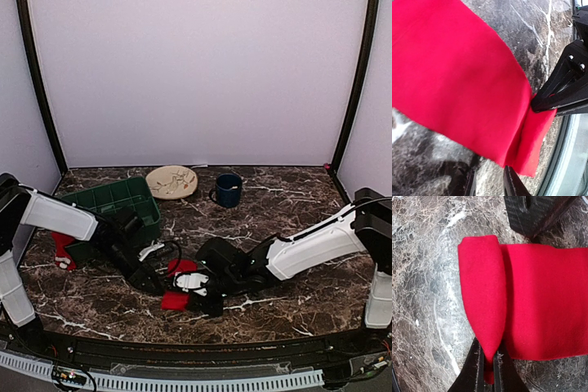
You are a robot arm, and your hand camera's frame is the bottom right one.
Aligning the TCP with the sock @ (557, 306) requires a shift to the right.
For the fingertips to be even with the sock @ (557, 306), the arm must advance 1.7 centimeters.
